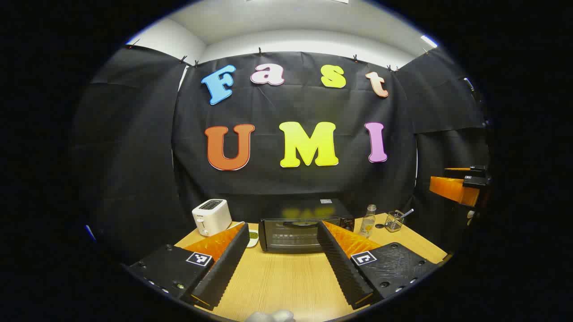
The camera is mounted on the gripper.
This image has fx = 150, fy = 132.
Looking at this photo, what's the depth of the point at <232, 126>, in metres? Approximately 0.753 metres.
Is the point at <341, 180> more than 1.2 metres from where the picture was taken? Nope.
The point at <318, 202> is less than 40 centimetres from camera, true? Nope.
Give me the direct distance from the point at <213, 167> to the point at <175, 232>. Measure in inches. Approximately 22.4 inches.
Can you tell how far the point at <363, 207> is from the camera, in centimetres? Approximately 76.6 centimetres.
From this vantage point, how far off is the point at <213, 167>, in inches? Approximately 29.0 inches.
